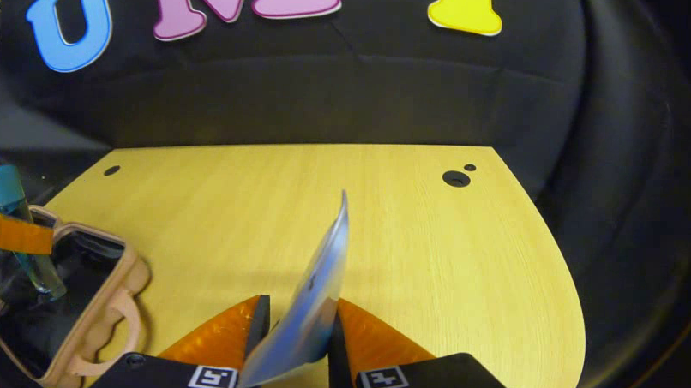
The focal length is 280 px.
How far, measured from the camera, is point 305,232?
39.4 cm

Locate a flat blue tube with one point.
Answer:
(311, 301)

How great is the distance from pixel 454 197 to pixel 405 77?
26.3 cm

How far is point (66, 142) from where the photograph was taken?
1.650 ft

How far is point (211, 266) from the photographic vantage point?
330 mm

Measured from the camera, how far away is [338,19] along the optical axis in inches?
14.85

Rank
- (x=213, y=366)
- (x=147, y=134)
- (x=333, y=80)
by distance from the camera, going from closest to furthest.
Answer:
(x=213, y=366) < (x=333, y=80) < (x=147, y=134)

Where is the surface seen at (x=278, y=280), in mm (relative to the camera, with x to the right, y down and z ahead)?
(-80, 124, 321)

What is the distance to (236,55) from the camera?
1.366 feet

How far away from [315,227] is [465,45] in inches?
18.03

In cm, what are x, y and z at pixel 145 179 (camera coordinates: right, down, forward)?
(-44.8, -3.3, 50.2)

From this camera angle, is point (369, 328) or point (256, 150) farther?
point (256, 150)

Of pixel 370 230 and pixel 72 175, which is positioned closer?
pixel 370 230

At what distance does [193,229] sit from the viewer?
390 mm

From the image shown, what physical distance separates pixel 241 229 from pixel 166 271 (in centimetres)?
13.7

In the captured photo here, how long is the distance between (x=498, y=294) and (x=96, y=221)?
0.709m

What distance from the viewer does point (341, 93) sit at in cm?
50.0

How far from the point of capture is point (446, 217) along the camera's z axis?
1.381 ft
